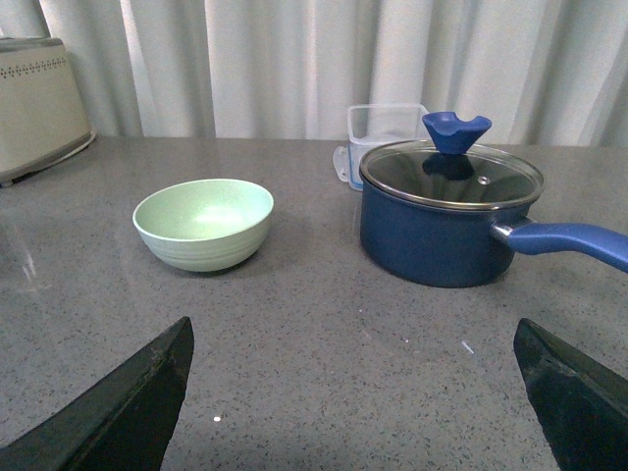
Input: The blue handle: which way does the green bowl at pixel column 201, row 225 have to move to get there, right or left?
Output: right
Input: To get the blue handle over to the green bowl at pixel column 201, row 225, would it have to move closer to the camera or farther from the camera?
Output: farther
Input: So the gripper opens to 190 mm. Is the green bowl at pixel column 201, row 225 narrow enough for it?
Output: yes
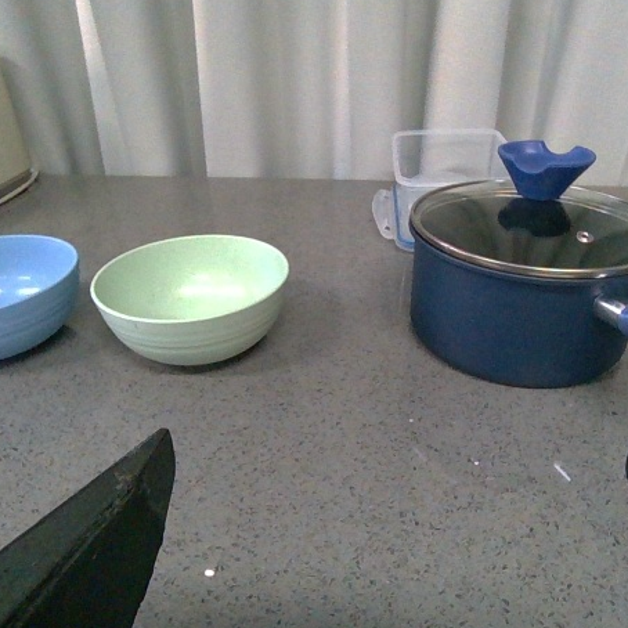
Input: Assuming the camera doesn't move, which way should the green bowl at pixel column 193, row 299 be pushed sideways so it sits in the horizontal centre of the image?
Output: right
